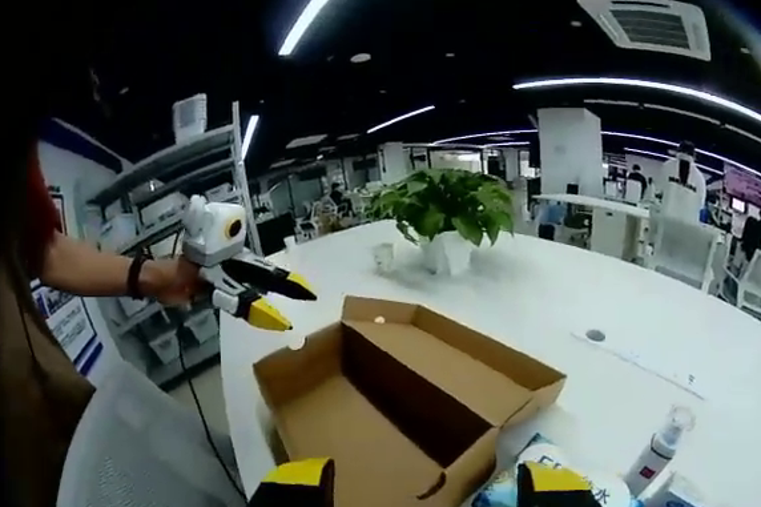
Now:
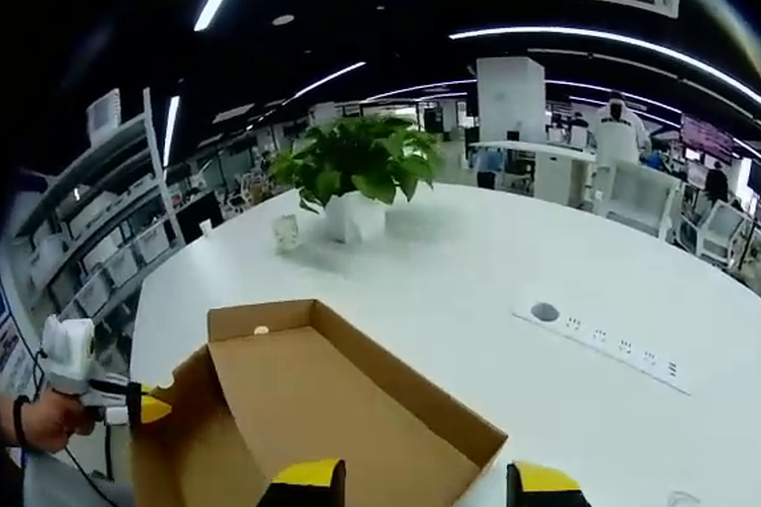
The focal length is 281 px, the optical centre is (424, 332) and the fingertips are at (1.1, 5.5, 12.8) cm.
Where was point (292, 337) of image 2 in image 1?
[401, 328]
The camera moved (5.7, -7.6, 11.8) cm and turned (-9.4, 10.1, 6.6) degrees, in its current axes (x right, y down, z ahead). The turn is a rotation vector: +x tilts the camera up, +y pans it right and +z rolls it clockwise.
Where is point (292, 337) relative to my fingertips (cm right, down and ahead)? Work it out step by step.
In image 1: (401, 328)
Lens distortion: too large to triangulate
Depth by eye ≈ 32.3 cm
Right of the camera ≈ -16.6 cm
Down from the camera ≈ 0.5 cm
From the fingertips = (right, down, depth) - fingertips = (-16.6, 0.5, 32.3) - (1.1, 5.5, 12.8) = (-17.7, -5.0, 19.5) cm
Would closing now pinch that exact spot? no
